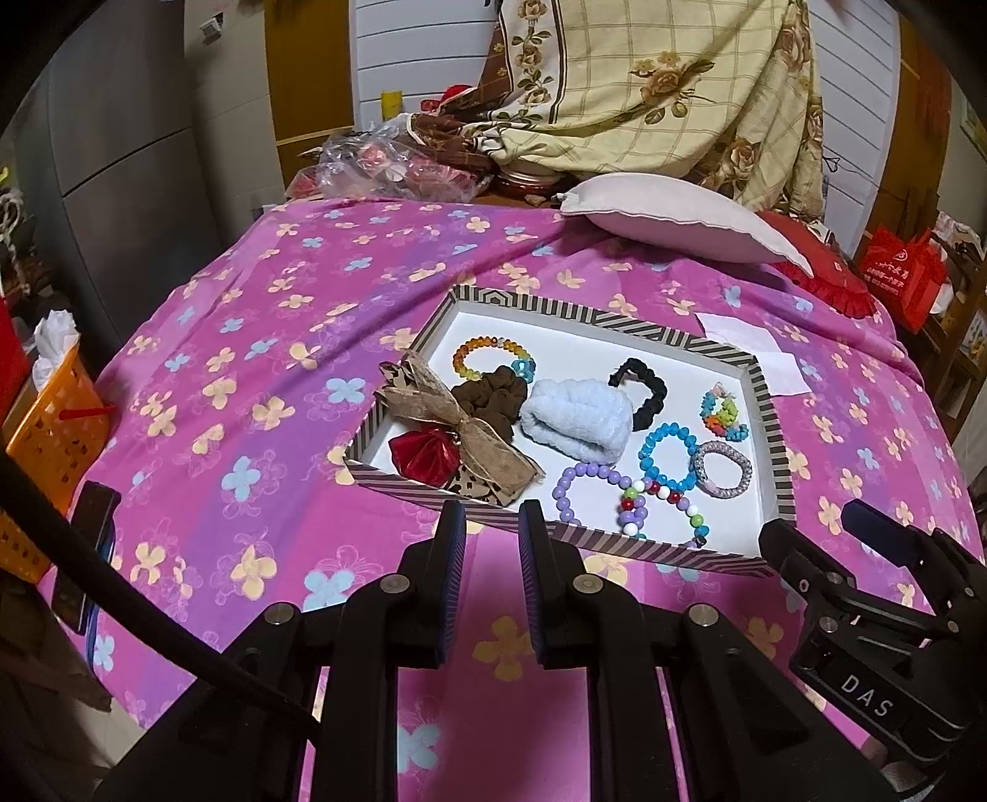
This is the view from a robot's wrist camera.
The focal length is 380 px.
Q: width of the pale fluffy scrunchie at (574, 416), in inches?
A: About 3.2 inches.
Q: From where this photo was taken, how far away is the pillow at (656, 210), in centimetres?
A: Roughly 43.2 centimetres from the viewpoint.
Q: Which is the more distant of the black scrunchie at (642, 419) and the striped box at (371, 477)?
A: The black scrunchie is further.
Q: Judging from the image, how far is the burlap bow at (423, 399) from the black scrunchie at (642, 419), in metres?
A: About 0.180 metres, straight-line.
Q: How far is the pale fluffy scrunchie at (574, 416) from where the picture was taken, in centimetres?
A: Somewhere near 27.2 centimetres.
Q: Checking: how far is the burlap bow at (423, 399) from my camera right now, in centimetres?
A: Estimated at 24.9 centimetres.
